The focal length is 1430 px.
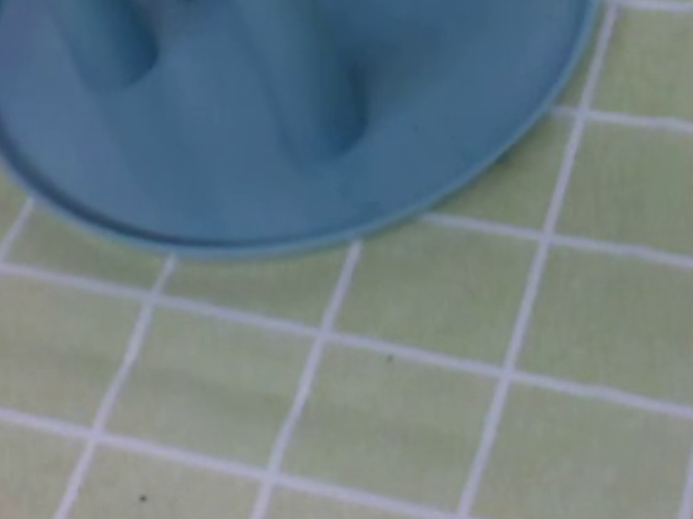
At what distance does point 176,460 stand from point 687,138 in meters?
0.167

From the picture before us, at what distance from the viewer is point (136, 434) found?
385mm

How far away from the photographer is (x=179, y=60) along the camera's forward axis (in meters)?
0.444

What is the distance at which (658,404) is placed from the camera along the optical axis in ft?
1.192

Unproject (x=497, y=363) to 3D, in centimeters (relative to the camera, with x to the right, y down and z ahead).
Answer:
(4.0, 2.7, 37.7)

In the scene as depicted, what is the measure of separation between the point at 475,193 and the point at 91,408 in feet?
0.399

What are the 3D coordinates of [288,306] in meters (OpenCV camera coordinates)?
(-0.016, 0.013, 0.396)

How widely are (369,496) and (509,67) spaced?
0.445 feet

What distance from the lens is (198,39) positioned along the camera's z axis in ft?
1.466

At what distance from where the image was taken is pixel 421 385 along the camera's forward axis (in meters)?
0.377

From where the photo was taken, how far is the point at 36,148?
43.7cm

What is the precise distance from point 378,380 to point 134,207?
0.093 m

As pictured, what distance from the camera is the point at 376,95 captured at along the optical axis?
42.3 centimetres

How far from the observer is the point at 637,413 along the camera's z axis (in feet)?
1.192

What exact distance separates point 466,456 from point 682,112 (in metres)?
0.120

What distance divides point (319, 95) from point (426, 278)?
0.193ft

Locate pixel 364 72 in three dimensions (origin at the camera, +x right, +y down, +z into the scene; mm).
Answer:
(5, -56, 428)

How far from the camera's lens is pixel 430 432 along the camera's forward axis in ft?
1.215
